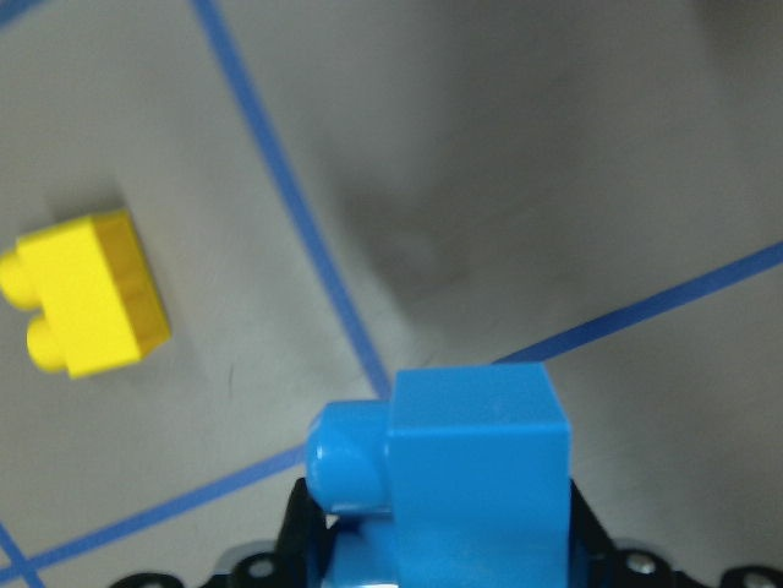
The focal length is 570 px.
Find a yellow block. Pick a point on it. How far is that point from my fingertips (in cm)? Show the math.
Where the fingertips would meet: pixel (438, 500), depth ≈ 16.0 cm
Yellow block: pixel (80, 270), depth ≈ 26.0 cm
Forward = object depth - fingertip depth = 26.0 - 16.0 = 10.0 cm
Right of the fingertips ≈ -15.7 cm
Down from the fingertips ≈ -6.9 cm
Total distance = sqrt(forward^2 + right^2 + down^2) = sqrt(10.0^2 + (-15.7)^2 + (-6.9)^2) = 19.9 cm
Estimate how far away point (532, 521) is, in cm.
12.1
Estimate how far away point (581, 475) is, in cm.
30.2
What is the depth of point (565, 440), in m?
0.12
